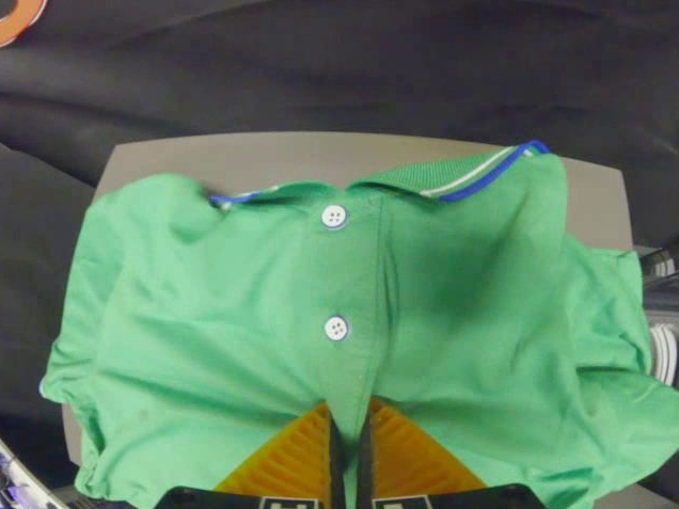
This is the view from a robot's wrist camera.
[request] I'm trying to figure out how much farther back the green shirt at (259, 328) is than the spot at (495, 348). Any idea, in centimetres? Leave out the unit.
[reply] 2
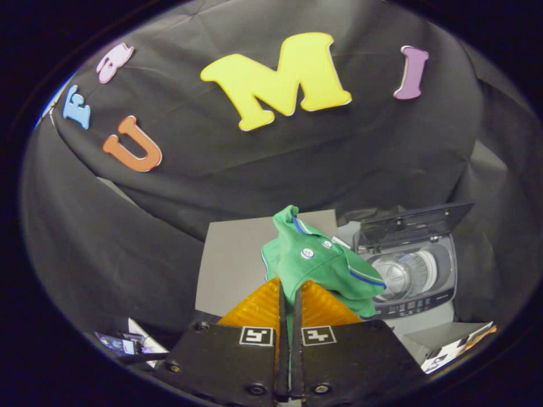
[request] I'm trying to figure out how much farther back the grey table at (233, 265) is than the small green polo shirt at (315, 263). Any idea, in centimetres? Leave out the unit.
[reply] 29
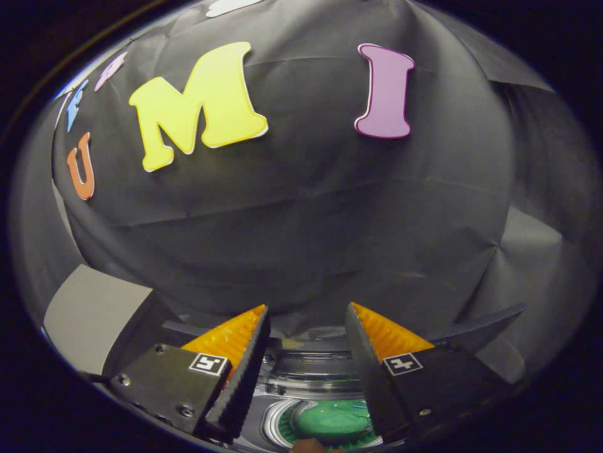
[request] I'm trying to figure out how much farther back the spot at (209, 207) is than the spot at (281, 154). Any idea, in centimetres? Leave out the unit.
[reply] 8
